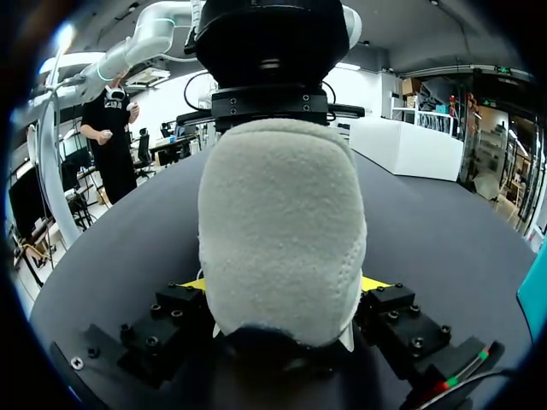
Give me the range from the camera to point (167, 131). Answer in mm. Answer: 3402 mm
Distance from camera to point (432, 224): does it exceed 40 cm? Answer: no
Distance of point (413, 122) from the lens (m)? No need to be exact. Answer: 3.41 m
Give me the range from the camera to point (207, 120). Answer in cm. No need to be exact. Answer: 11 cm
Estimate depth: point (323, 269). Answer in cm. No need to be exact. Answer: 6 cm
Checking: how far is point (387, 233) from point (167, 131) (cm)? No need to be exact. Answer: 484 cm
